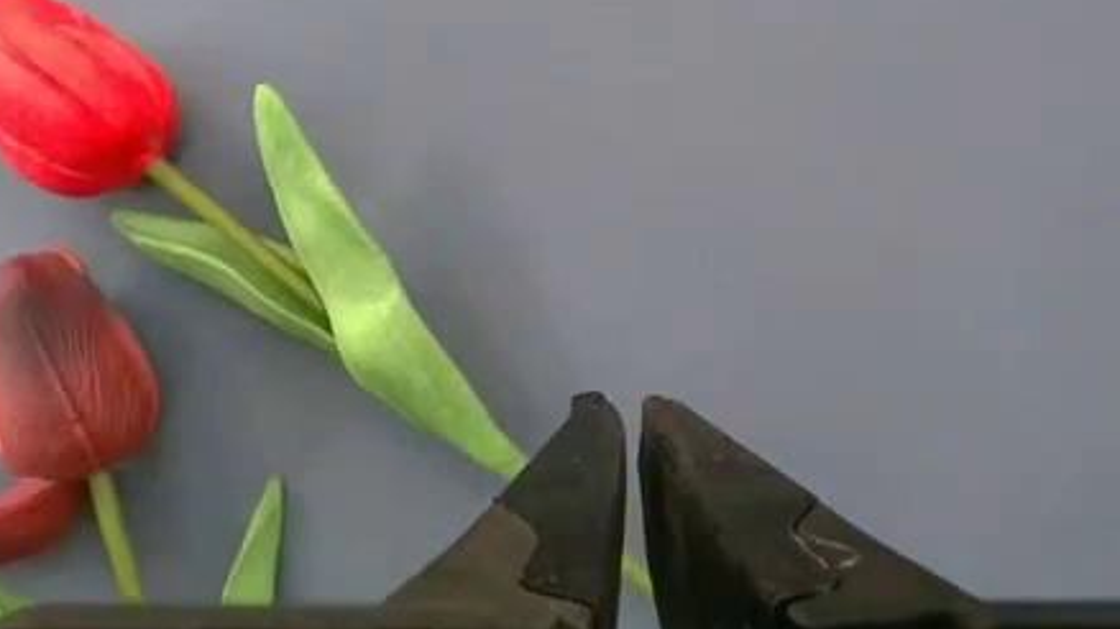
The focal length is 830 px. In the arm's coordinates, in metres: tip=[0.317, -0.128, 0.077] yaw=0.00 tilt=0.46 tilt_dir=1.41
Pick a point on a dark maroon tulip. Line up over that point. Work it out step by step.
Dark maroon tulip: pixel (60, 364)
Spot straight below the gripper: (574, 408)
Gap right in the picture ≈ -0.103 m
Gap up in the picture ≈ 0.010 m
Picture right, in the arm's axes = (cos(yaw), sin(yaw)) = (cos(0.00), sin(0.00)) = (1.000, 0.000)
Picture up, in the arm's axes = (-sin(yaw), cos(yaw)) = (0.000, 1.000)
Move = gap right × picture right + gap up × picture up = -0.103 × (1.000, 0.000) + 0.010 × (0.000, 1.000) = (-0.103, 0.010) m
New position = tip + move = (0.317, -0.128) + (-0.103, 0.010) = (0.214, -0.118) m
Distance to move = √((-0.103)² + 0.010²) = 0.103 m
Already lined up (within 0.02 m)? 0.103 ≥ 0.02, so no
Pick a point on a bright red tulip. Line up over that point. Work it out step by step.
Bright red tulip: pixel (57, 88)
Spot straight below the gripper: (574, 408)
Gap right in the picture ≈ -0.104 m
Gap up in the picture ≈ 0.063 m
Picture right, in the arm's axes = (cos(yaw), sin(yaw)) = (cos(0.00), sin(0.00)) = (1.000, 0.000)
Picture up, in the arm's axes = (-sin(yaw), cos(yaw)) = (0.000, 1.000)
Move = gap right × picture right + gap up × picture up = -0.104 × (1.000, 0.000) + 0.063 × (0.000, 1.000) = (-0.104, 0.063) m
New position = tip + move = (0.317, -0.128) + (-0.104, 0.063) = (0.213, -0.065) m
Distance to move = √((-0.104)² + 0.063²) = 0.122 m
Already lined up (within 0.02 m)? 0.122 ≥ 0.02, so no
